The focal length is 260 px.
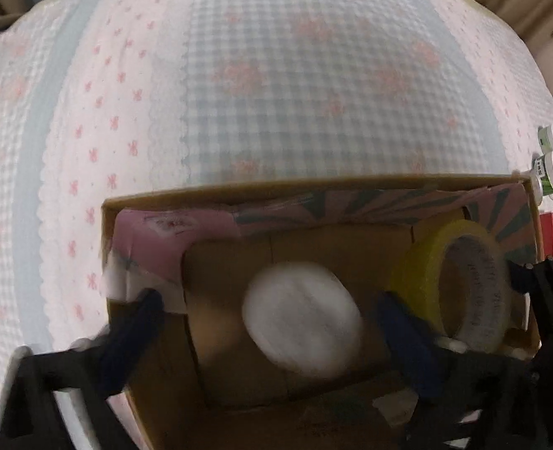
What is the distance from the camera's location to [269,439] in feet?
0.407

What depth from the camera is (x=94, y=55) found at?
0.624ft

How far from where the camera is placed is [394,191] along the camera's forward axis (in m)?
0.125

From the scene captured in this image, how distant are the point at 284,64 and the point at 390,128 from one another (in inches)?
4.54

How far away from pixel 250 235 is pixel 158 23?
10.39 inches

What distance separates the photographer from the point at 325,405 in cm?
16.3

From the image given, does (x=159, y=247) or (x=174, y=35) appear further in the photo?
(x=174, y=35)

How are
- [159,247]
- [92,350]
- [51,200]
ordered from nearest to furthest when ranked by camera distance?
1. [92,350]
2. [159,247]
3. [51,200]

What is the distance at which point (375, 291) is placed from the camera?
0.631 feet

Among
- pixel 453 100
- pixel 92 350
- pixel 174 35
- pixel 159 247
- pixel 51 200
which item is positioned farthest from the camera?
pixel 453 100

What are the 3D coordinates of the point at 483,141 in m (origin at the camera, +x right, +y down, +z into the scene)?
(0.255, -0.101, 0.227)

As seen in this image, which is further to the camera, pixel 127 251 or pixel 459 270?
pixel 459 270

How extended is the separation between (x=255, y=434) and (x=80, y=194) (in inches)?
9.22

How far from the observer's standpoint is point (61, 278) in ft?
0.544

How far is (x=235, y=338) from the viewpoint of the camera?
179 millimetres

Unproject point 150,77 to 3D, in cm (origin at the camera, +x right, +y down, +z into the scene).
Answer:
(-11.9, -14.0, 19.3)

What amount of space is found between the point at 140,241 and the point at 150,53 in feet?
0.689

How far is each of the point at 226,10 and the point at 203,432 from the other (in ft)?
1.288

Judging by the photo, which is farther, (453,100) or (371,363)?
(453,100)

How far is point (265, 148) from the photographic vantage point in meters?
0.196

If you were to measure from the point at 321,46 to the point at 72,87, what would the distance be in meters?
0.272

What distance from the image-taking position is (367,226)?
0.199 meters

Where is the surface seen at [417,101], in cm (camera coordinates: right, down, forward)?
(14.9, -13.0, 21.9)
